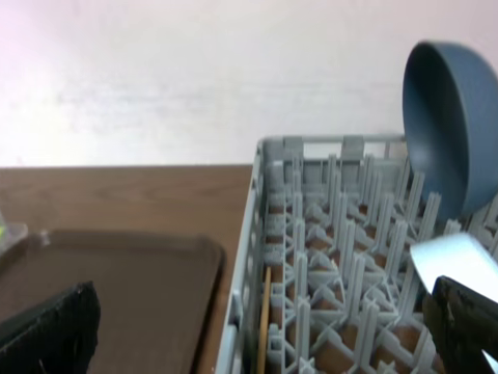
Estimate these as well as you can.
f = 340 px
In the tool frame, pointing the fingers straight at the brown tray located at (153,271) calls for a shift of 135 millimeters to the left and 206 millimeters down.
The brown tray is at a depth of 428 millimeters.
